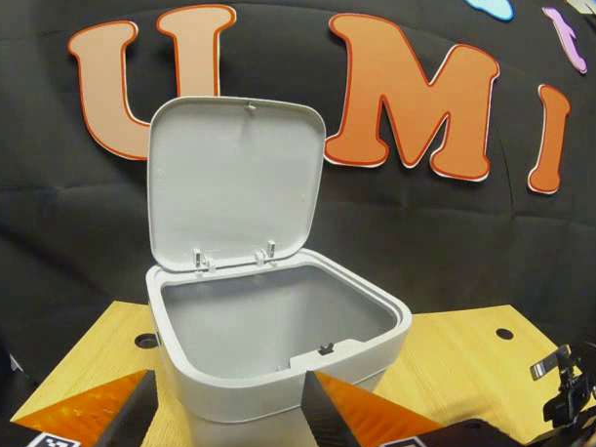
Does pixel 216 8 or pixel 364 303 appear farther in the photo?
pixel 216 8

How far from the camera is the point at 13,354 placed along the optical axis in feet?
1.720

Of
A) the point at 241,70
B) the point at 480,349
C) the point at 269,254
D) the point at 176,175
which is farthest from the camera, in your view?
the point at 480,349

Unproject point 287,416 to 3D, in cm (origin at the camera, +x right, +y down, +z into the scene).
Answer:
(0.1, 17.5, 20.8)

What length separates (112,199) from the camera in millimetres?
536

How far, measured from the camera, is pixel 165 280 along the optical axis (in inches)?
12.16

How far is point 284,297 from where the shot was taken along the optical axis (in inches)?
17.07

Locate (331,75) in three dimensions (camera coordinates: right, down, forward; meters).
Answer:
(0.069, -0.284, 0.479)

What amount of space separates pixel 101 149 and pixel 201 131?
1.127ft

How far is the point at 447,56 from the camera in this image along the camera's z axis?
483mm

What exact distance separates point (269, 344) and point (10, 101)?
723mm

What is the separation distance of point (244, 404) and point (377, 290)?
7.70 inches

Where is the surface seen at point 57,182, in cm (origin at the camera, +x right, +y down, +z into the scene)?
(-46.8, -10.0, 47.9)

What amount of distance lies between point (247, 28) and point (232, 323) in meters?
0.537

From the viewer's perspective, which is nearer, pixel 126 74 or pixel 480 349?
pixel 126 74

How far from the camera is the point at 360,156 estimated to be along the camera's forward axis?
538 millimetres

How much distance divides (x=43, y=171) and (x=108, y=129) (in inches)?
6.85

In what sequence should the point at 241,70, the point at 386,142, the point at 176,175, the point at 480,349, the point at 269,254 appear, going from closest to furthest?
1. the point at 176,175
2. the point at 269,254
3. the point at 241,70
4. the point at 386,142
5. the point at 480,349

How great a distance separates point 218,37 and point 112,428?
1.847 feet

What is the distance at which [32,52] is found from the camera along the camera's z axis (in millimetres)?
355

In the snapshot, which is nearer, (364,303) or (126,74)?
(364,303)

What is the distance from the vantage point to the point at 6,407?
42.7 cm

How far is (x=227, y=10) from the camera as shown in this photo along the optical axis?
39.9 cm
